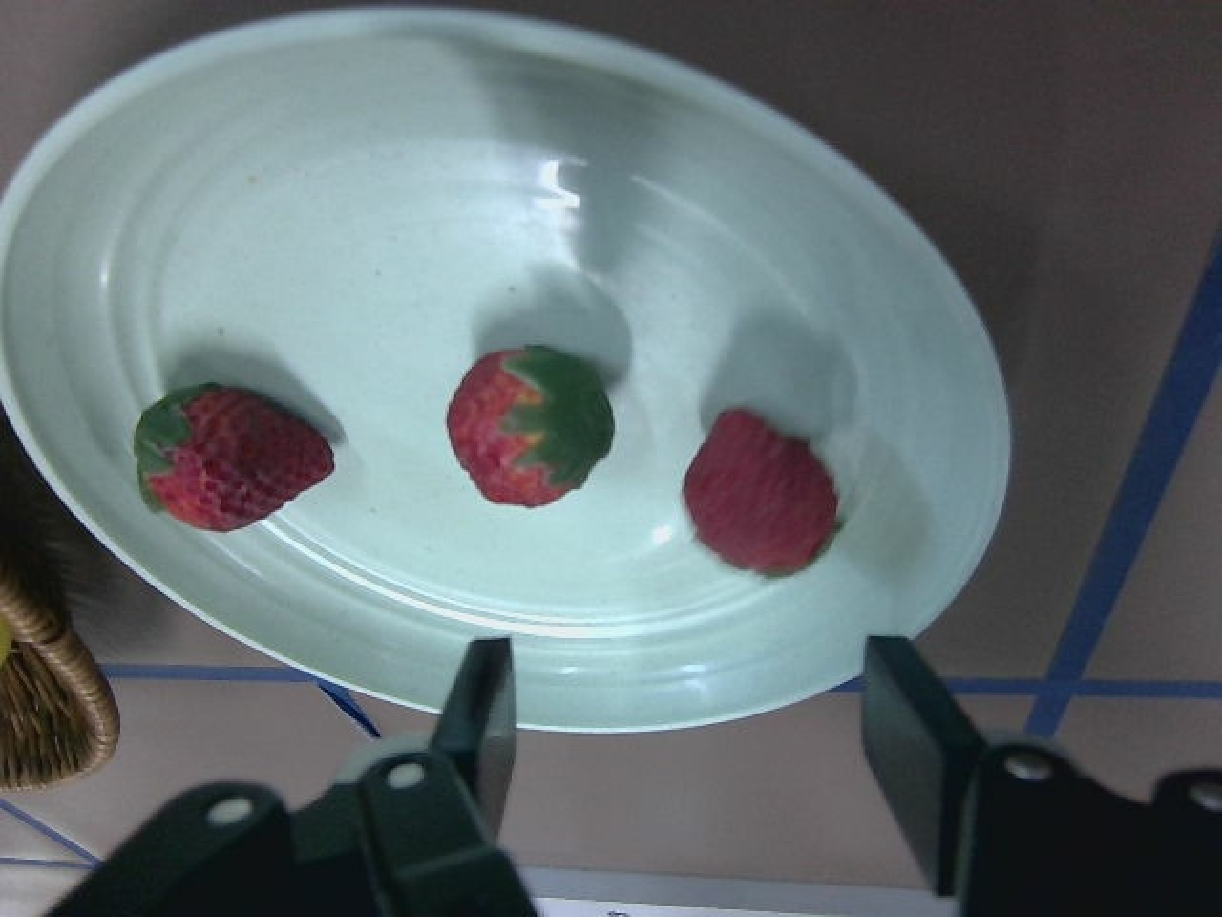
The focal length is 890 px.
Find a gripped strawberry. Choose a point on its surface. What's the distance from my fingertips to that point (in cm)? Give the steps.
Where the fingertips would meet: at (689, 672), depth ≈ 15.9 cm
Gripped strawberry: at (226, 457), depth ≈ 18.2 cm
Forward = object depth - fingertip depth = 18.2 - 15.9 = 2.3 cm
Right of the fingertips ≈ -9.3 cm
Down from the fingertips ≈ -3.8 cm
Straight-line distance = √(forward² + right² + down²) = √(2.3² + (-9.3)² + (-3.8)²) = 10.3 cm
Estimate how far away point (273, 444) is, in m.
0.189
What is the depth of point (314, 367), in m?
0.186
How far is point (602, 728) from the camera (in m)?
0.249
